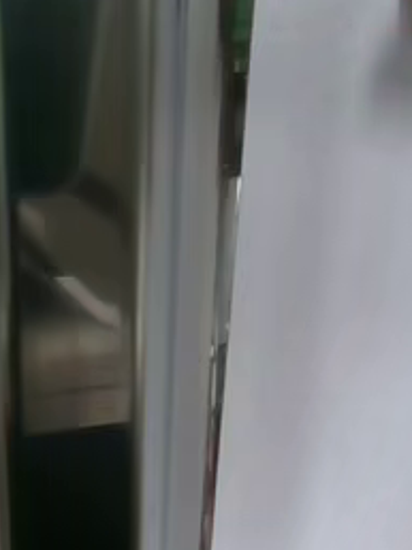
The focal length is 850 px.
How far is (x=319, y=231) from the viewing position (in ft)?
0.351

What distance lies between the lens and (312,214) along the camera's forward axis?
106 mm

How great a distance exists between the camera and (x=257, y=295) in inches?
4.28

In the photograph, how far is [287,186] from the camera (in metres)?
0.105

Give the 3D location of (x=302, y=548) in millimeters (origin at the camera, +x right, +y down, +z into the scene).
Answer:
(13, 39, 122)

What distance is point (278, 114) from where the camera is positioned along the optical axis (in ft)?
0.334

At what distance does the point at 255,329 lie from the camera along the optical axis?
110 millimetres

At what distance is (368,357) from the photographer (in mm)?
114

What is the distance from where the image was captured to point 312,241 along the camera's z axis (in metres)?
0.107

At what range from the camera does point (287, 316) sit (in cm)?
11.0

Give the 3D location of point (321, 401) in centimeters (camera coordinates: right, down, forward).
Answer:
(1.5, 1.7, 11.5)

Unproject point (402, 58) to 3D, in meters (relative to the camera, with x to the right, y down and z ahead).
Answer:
(0.022, -0.025, 0.102)
